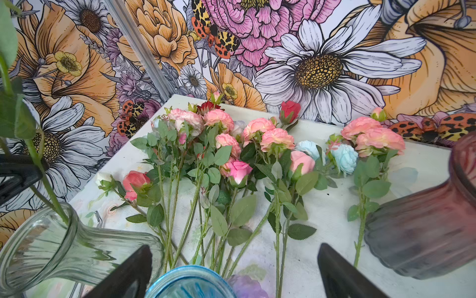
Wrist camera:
the red rose @ (290, 107) lateral side relative to the gripper:
right
distance from fingertips to the purple vase (centimetres):
24.8
lateral correction for the stem @ (247, 244):
right
the stem @ (247, 244) approach depth from fingertips (centimetres):
16.6
